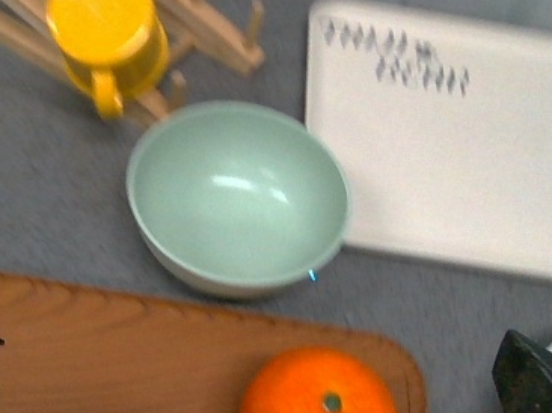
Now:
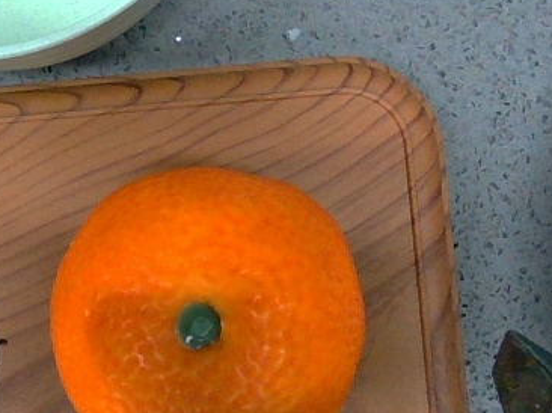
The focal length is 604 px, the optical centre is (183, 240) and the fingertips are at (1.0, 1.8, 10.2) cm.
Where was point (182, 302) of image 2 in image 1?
[324, 391]
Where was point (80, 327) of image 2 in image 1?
[272, 398]
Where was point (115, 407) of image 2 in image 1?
out of view
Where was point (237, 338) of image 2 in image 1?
[348, 411]
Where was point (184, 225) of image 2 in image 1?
[326, 363]
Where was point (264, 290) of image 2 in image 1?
[361, 394]
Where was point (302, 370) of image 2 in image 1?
out of view
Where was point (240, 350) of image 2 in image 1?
out of view
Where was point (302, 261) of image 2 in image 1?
[377, 389]
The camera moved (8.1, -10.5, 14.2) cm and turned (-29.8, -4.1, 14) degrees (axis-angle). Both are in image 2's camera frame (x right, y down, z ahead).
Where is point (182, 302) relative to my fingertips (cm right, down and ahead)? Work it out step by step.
Same point in image 1: (324, 391)
Lens distortion: small
With the camera's turn undone = (324, 391) rotated by (29.8, 4.1, -14) degrees = (369, 25)
Disparity in y = 25 - 302 = -277 px
Pixels from centre = 25 - 240 = -215 px
Depth = (focal length * move down - pixels from centre * move ahead) / disparity = (604 * (-10.5) - (-215) * 14.2) / (-277) = (-6342 - (-3053)) / (-277) = -3289 / (-277) = 11.9 cm
Right of the camera = (x - centre x) * depth / focal length = (182 - 183) * 11.9 / 604 = 0.0 cm
Down from the camera = (y - centre y) * depth / focal length = (302 - 240) * 11.9 / 604 = 1.2 cm
Offset = (right, down, depth) - fingertips = (0.0, 1.2, 11.9) - (1.0, 1.8, 10.2) = (-1.0, -0.6, 1.7) cm
Between the fingers? no
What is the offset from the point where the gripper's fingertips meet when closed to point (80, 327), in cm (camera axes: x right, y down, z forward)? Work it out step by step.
Same point in image 1: (272, 398)
Lens distortion: small
With the camera's turn undone = (272, 398) rotated by (29.8, 4.1, -14) degrees = (316, 47)
Disparity in y = 47 - 327 = -280 px
Pixels from centre = 47 - 240 = -193 px
Depth = (focal length * move down - pixels from centre * move ahead) / disparity = (604 * (-10.5) - (-193) * 14.2) / (-280) = (-6342 - (-2740.6)) / (-280) = -3601.4 / (-280) = 12.9 cm
Right of the camera = (x - centre x) * depth / focal length = (80 - 183) * 12.9 / 604 = -2.2 cm
Down from the camera = (y - centre y) * depth / focal length = (327 - 240) * 12.9 / 604 = 1.9 cm
Offset = (right, down, depth) - fingertips = (-2.2, 1.9, 12.9) - (1.0, 1.8, 10.2) = (-3.2, 0.1, 2.7) cm
Between the fingers? no
